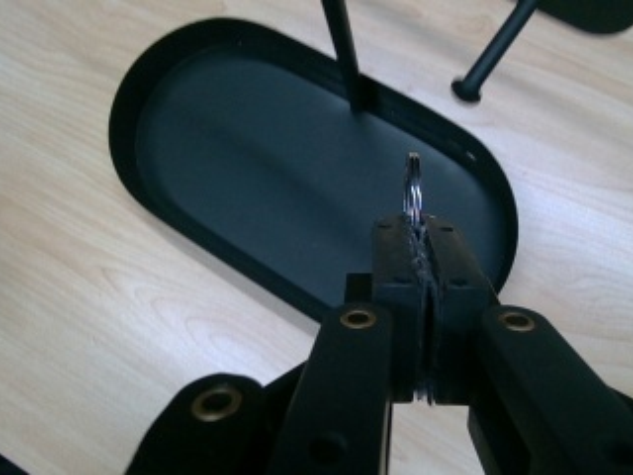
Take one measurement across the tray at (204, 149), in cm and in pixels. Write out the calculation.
True size: about 16.0 cm
Edge pixels: (256, 282), (372, 79)
Apparent size = sqrt((372 - 256)^2 + (282 - 79)^2) = 234 px
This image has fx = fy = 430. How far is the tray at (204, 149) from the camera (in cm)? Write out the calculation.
Distance = focal length * true size / apparent size = 430 * 16.0 / 234 = 29.4 cm
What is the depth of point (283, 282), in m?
0.296
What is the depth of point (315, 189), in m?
0.307
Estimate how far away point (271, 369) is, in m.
0.289
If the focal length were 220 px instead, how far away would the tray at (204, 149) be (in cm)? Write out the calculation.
Distance = focal length * true size / apparent size = 220 * 16.0 / 234 = 15.0 cm
